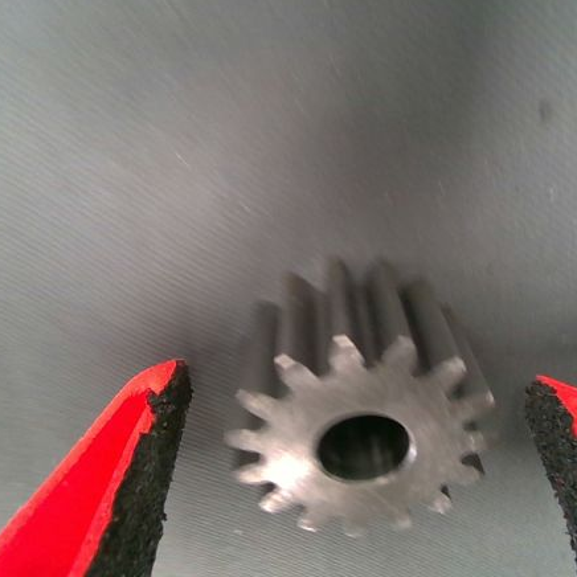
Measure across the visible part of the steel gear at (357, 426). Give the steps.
True size: about 4.3 cm
Edges: (342, 519), (386, 265)
Size in pixels = sqrt((386 - 342)^2 + (519 - 265)^2) = 258 px
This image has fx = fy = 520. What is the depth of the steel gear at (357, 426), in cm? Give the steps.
Distance from the camera = focal length * true size / size in pixels = 520 * 4.3 / 258 = 8.7 cm
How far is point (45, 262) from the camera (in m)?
0.088
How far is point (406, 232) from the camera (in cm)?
8.7
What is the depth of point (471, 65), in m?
0.074
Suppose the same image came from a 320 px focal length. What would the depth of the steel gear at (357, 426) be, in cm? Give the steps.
Distance from the camera = focal length * true size / size in pixels = 320 * 4.3 / 258 = 5.3 cm
